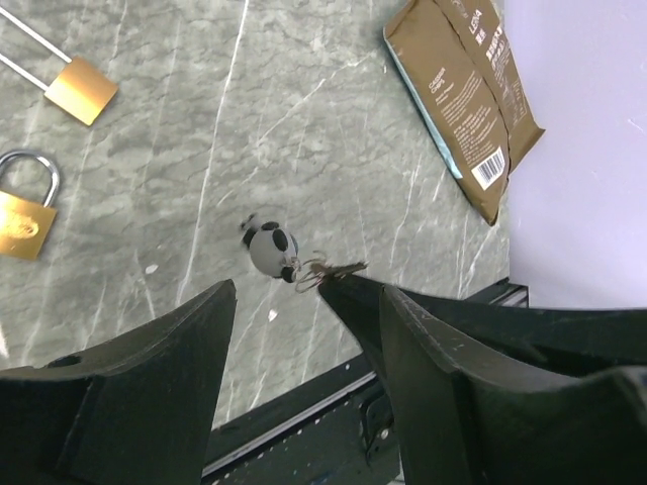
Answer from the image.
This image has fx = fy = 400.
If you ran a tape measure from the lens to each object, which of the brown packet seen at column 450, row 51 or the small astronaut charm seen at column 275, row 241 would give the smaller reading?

The small astronaut charm.

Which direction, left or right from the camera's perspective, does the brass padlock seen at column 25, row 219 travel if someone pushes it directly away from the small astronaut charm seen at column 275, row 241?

Left.

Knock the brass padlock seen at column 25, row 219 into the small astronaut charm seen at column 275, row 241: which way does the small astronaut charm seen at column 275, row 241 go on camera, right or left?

Right.

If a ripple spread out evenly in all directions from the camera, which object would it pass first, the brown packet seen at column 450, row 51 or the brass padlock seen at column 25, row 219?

The brass padlock.

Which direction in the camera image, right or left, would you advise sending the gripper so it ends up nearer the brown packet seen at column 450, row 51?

Right.

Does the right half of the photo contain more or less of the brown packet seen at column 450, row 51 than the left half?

More.

